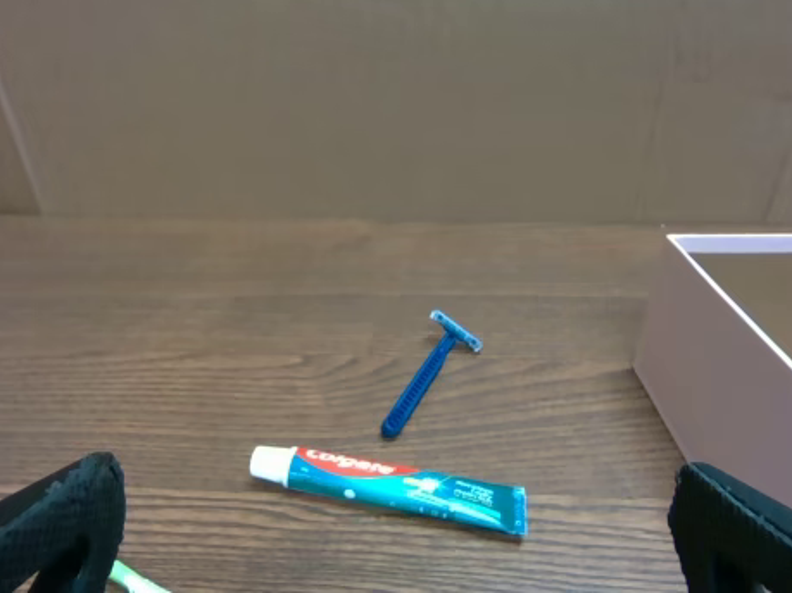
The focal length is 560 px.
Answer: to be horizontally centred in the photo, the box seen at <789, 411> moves left.
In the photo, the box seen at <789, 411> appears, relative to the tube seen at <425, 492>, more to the right.
